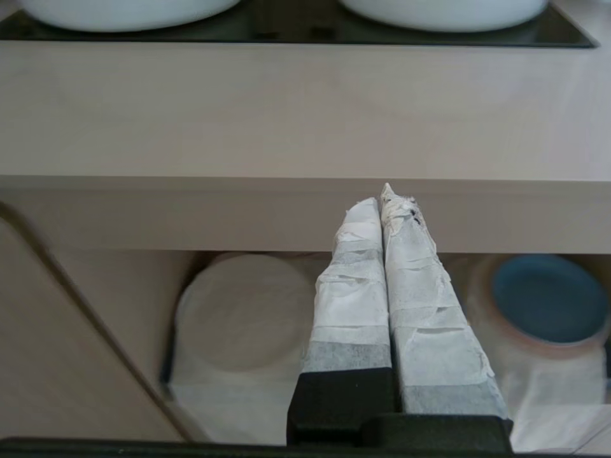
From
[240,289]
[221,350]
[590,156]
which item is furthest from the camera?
[240,289]

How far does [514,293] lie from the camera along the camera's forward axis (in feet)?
2.316

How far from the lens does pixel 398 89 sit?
1.399ft

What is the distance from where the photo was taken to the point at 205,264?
33.36 inches

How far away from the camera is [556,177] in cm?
31.5

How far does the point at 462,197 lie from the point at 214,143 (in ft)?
0.723

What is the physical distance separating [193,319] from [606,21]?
0.792 meters

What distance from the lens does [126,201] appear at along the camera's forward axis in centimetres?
36.6

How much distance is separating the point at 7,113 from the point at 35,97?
33 mm

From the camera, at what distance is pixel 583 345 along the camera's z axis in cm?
62.2

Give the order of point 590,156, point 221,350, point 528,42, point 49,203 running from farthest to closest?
1. point 221,350
2. point 528,42
3. point 49,203
4. point 590,156

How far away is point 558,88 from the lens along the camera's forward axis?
16.31 inches

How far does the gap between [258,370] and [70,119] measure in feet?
1.456

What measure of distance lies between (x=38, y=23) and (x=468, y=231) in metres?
0.617

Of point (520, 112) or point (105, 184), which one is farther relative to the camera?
point (520, 112)

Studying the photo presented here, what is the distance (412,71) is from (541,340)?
0.482 metres

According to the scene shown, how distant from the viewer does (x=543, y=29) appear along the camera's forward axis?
517 millimetres

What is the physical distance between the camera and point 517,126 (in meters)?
0.369

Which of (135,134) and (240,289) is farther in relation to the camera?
(240,289)

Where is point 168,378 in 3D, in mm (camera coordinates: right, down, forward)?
(-221, 243, 688)

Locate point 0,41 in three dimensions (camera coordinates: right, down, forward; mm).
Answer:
(-373, -231, 543)

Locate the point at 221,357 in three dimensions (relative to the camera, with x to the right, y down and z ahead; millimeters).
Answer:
(-136, 209, 684)

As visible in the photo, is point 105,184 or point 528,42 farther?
point 528,42
